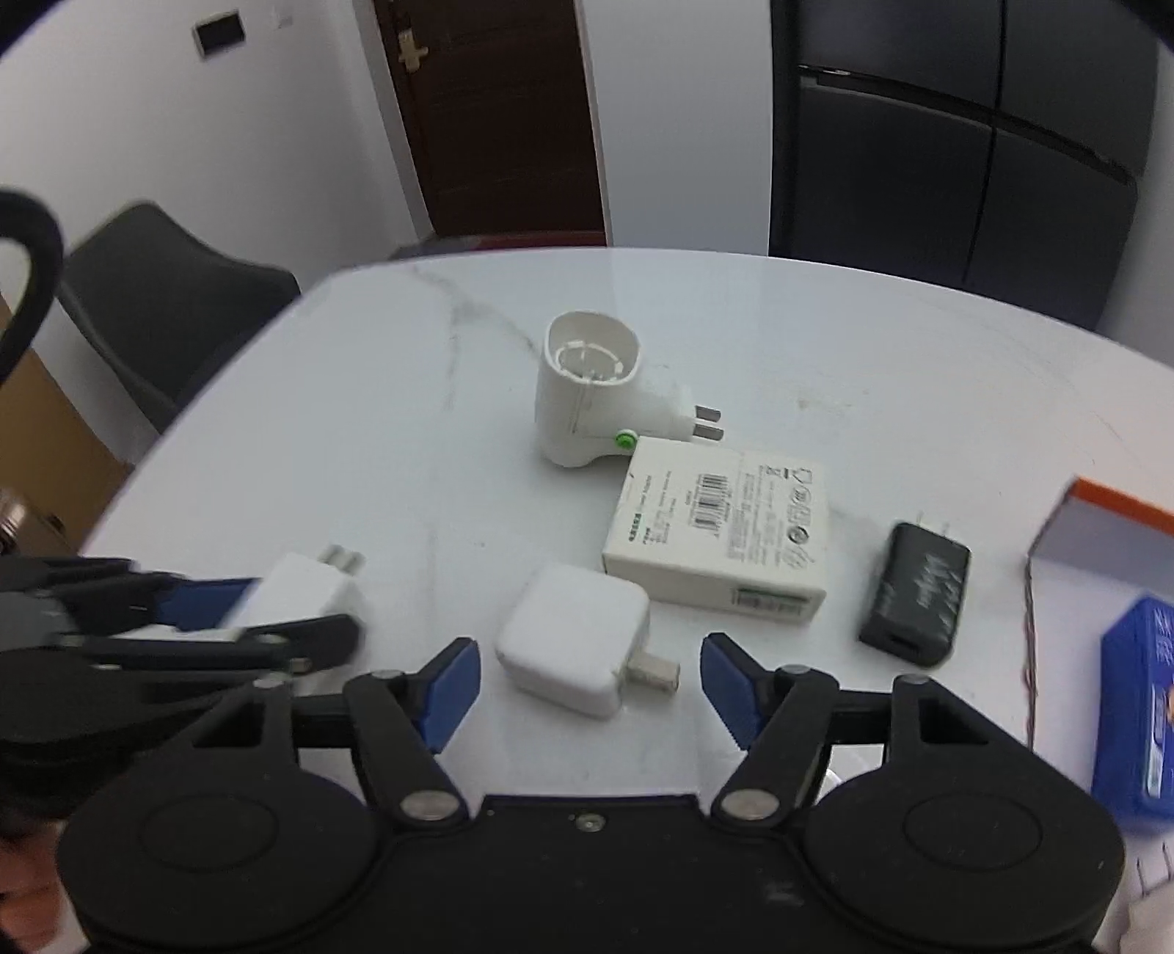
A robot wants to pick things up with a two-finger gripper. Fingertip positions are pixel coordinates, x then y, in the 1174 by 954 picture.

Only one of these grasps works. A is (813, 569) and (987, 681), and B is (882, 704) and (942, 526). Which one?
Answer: B

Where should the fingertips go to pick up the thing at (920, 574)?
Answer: [[845, 575], [973, 629]]

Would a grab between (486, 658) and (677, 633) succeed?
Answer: Yes

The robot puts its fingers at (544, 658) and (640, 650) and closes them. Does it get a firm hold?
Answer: No

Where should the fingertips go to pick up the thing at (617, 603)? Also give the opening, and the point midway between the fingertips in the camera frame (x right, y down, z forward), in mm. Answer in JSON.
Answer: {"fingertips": [[480, 655], [708, 650]], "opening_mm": 78, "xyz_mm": [0, 46, 181]}

